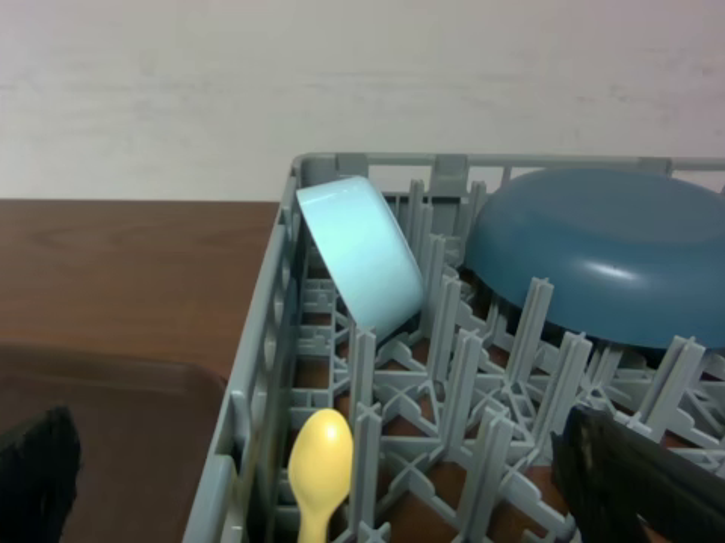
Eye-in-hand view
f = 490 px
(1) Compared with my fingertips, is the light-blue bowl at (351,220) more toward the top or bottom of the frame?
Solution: Top
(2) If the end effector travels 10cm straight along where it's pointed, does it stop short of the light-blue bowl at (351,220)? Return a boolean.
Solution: True
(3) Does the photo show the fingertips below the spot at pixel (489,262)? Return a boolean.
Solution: True
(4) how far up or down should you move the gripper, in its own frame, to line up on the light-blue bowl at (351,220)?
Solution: Down: 2.4cm
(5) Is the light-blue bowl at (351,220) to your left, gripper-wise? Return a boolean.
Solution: False
